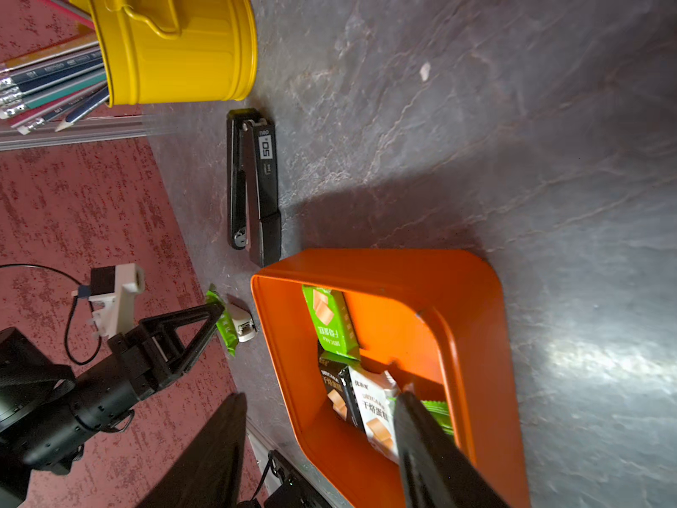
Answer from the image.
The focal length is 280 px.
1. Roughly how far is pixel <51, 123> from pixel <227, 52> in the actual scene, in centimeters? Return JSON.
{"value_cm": 15.1}
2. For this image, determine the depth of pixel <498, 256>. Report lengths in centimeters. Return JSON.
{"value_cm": 15.3}
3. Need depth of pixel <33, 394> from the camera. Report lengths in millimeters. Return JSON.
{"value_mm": 234}
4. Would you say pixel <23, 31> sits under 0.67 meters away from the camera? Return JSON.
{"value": true}
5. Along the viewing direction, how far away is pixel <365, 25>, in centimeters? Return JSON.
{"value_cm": 16.3}
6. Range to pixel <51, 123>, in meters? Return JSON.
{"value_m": 0.209}
